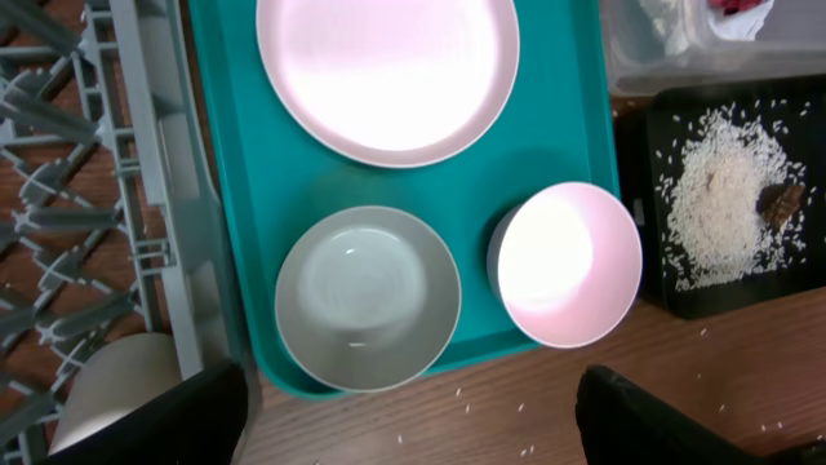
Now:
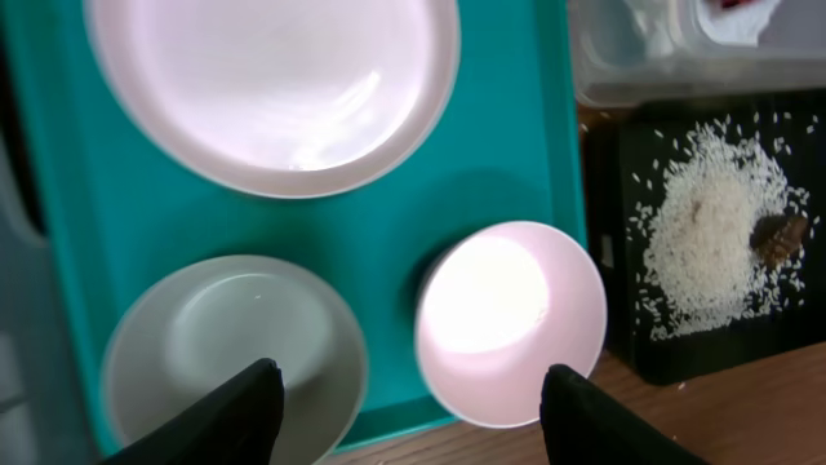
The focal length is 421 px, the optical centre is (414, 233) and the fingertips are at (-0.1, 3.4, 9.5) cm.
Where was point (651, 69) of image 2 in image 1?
[668, 64]
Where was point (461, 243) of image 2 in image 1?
[523, 203]
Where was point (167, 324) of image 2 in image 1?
[302, 267]
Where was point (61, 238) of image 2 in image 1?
[228, 198]
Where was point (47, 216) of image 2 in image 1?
[219, 182]
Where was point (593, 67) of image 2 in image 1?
[620, 64]
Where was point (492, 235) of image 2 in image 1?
[549, 197]
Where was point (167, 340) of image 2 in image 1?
[301, 280]
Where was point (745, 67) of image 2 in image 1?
[746, 60]
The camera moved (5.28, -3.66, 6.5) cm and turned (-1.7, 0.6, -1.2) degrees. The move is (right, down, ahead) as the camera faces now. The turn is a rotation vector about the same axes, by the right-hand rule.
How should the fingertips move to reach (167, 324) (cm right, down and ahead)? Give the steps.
Match in image 1: (302, 267)
Lens distortion: small
Corrected for the turn = (302, 267) rotated by (1.7, -0.6, 1.2) degrees = (297, 252)
Shift in x = 297 - 167 = 130 px
Pixels from centre = 297 - 414 = -117 px
Depth = (focal length · move right - pixels from centre · move ahead) / shift = (421 · 5.28 - (-117) · 6.5) / 130 = (2222.88 - (-760.5)) / 130 = 2983.38 / 130 = 22.9 cm
Right of the camera ≈ -13.6 cm
Down from the camera ≈ 5.0 cm
From the fingertips = (right, down, depth) - fingertips = (-13.6, 5.0, 22.9) - (-0.1, 3.4, 9.5) = (-13.5, 1.6, 13.4) cm
Between the fingers? no
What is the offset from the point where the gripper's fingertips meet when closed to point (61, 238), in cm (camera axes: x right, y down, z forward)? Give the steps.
Match in image 1: (228, 198)
Lens distortion: small
Corrected for the turn = (228, 198) rotated by (1.7, -0.6, 1.2) degrees = (223, 181)
Shift in x = 223 - 61 = 162 px
Pixels from centre = 223 - 414 = -191 px
Depth = (focal length · move right - pixels from centre · move ahead) / shift = (421 · 5.28 - (-191) · 6.5) / 162 = (2222.88 - (-1241.5)) / 162 = 3464.38 / 162 = 21.4 cm
Right of the camera ≈ -18.2 cm
Down from the camera ≈ 0.2 cm
From the fingertips = (right, down, depth) - fingertips = (-18.2, 0.2, 21.4) - (-0.1, 3.4, 9.5) = (-18.1, -3.2, 11.9) cm
Between the fingers? no
